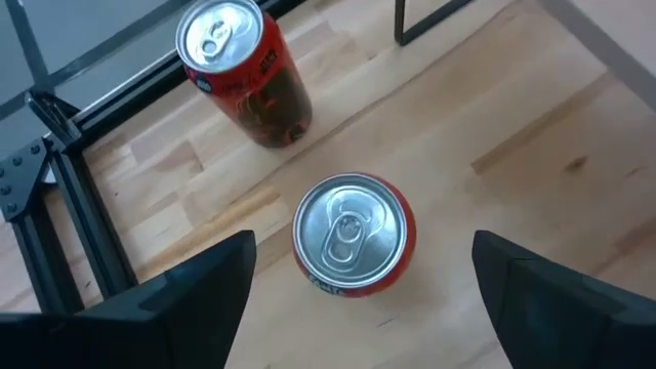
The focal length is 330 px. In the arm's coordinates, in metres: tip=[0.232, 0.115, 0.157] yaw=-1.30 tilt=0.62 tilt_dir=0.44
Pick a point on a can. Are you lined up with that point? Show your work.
Can: at (240, 67)
Where the gripper would land if lowered straight down: (365, 254)
Gap right in the picture ≈ -0.067 m
Gap up in the picture ≈ 0.105 m
Picture right, in the arm's axes = (cos(yaw), sin(yaw)) = (cos(-1.30), sin(-1.30)) = (0.267, -0.964)
Picture up, in the arm's axes = (-sin(yaw), cos(yaw)) = (0.964, 0.267)
Move = gap right · picture right + gap up · picture up = -0.067 · (0.267, -0.964) + 0.105 · (0.964, 0.267) = (0.083, 0.093) m
Target = tip + move = (0.232, 0.115) + (0.083, 0.093) = (0.315, 0.208) m
Distance to move = √(0.083² + 0.093²) = 0.125 m
Lined up (within 0.02 m)? 0.125 ≥ 0.02, so no
